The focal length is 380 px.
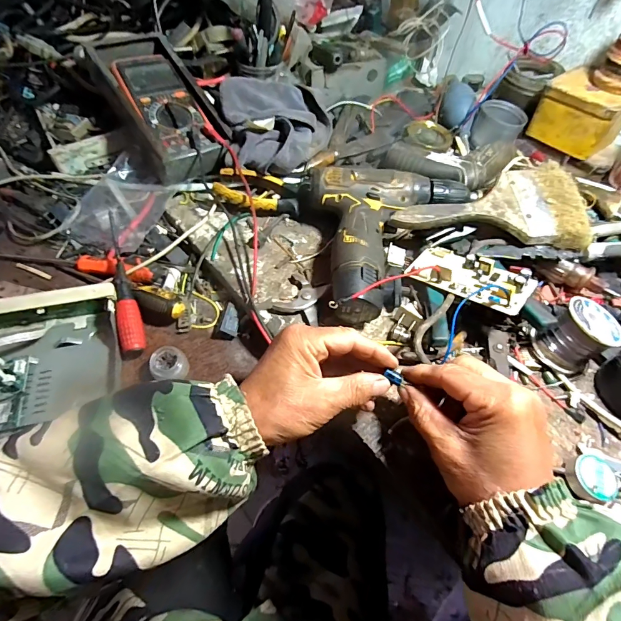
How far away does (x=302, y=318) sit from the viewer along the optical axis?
1.282 ft

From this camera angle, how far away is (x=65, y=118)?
1.767 feet

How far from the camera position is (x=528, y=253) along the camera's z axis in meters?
0.399

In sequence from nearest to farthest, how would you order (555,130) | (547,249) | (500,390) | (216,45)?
(500,390)
(547,249)
(555,130)
(216,45)

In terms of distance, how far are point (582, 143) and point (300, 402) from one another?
1.760ft

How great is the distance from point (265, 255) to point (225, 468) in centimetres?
25.1

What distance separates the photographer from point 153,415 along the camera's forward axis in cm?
26.8

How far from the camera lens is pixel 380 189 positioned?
0.432 metres

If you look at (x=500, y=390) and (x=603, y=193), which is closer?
(x=500, y=390)

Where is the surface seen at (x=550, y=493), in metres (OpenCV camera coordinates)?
(0.145, 0.110, 0.230)

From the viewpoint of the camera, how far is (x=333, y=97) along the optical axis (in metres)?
0.608

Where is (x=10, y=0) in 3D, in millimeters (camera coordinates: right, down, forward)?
(-462, -479, 590)

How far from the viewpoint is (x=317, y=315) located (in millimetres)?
389

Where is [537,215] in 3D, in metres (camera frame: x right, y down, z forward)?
(0.239, -0.100, 0.402)

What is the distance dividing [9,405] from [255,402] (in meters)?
0.252

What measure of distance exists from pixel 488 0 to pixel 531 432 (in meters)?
0.671

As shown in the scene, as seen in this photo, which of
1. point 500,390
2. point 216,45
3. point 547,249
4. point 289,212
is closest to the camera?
point 500,390

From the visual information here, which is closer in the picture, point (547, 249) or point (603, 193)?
point (547, 249)

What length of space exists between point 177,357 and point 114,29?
1.926ft

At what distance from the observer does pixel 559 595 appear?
193 mm

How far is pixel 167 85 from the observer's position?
1.723 feet

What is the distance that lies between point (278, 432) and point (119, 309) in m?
0.232

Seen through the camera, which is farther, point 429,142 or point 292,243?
point 429,142
